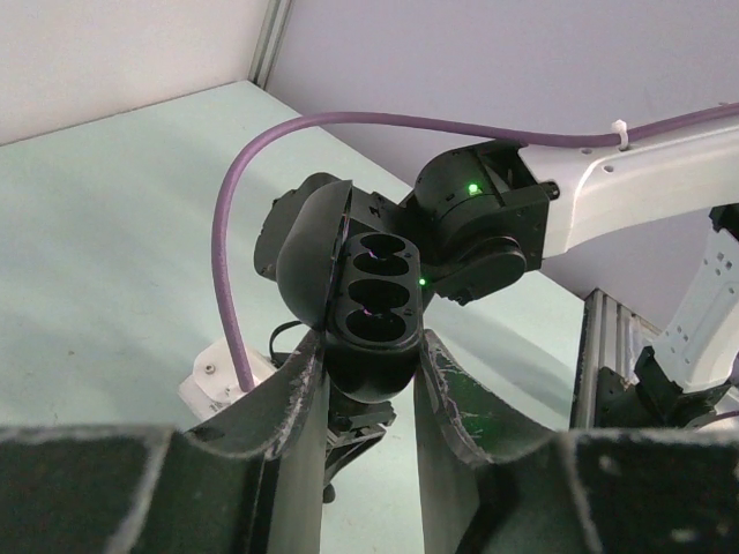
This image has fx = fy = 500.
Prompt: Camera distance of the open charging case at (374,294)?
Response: Roughly 13.5 centimetres

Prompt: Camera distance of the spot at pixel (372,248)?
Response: Roughly 15.3 centimetres

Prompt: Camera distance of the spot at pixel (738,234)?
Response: Roughly 38.1 centimetres

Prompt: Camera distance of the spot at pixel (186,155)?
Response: Roughly 66.6 centimetres

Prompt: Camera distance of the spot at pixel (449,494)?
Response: Roughly 7.1 centimetres

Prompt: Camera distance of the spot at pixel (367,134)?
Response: Roughly 91.0 centimetres

